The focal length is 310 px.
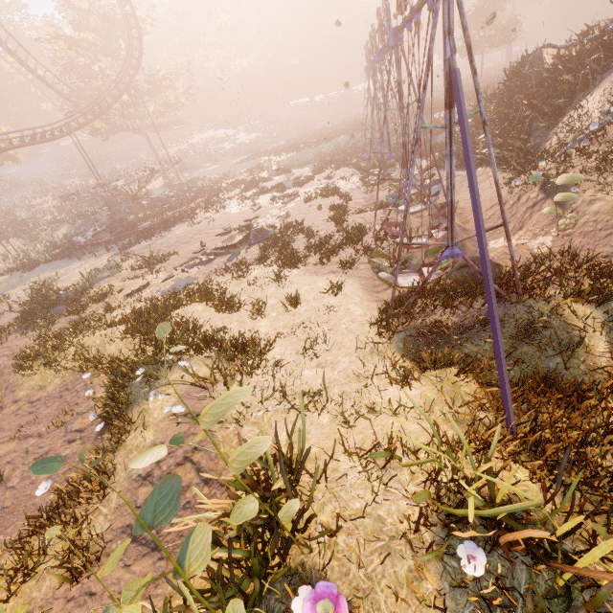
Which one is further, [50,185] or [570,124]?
[50,185]

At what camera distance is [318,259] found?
11711 mm

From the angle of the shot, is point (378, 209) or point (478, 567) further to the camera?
point (378, 209)

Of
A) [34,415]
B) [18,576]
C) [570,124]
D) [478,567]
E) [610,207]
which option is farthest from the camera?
[570,124]

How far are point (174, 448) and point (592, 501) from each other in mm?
6253

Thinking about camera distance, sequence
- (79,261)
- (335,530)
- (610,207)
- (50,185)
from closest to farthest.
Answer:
(335,530)
(610,207)
(79,261)
(50,185)

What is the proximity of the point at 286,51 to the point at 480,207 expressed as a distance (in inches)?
3416

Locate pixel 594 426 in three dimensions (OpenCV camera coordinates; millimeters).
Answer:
(4328, 1808, 4609)

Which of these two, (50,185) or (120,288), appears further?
(50,185)

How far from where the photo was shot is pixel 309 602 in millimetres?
2637

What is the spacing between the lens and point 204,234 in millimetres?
19625

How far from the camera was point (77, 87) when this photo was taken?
38094 millimetres

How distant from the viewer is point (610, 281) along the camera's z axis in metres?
7.10

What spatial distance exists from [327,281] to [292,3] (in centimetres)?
7177

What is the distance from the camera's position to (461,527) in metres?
3.42

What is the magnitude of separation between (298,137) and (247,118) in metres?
30.3

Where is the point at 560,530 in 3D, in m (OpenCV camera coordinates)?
(2.44, 2.14, 2.94)

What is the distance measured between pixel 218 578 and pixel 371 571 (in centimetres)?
167

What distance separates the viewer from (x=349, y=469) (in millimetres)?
4207

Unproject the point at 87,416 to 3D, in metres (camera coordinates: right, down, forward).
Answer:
(-5.35, 2.68, 7.49)

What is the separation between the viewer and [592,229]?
9.11 m

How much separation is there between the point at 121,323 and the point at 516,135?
18.4 meters

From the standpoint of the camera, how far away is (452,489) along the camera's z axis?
3.68 meters
